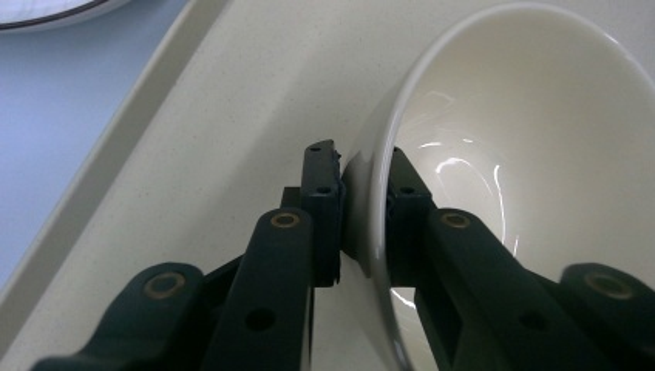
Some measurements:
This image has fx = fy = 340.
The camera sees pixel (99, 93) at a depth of 0.136m.
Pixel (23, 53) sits 0.133m from the camera.
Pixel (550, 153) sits 0.139m from the camera.
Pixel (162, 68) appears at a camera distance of 0.129m.
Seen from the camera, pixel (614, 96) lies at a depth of 0.114m.
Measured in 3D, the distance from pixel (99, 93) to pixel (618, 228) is 0.212m.
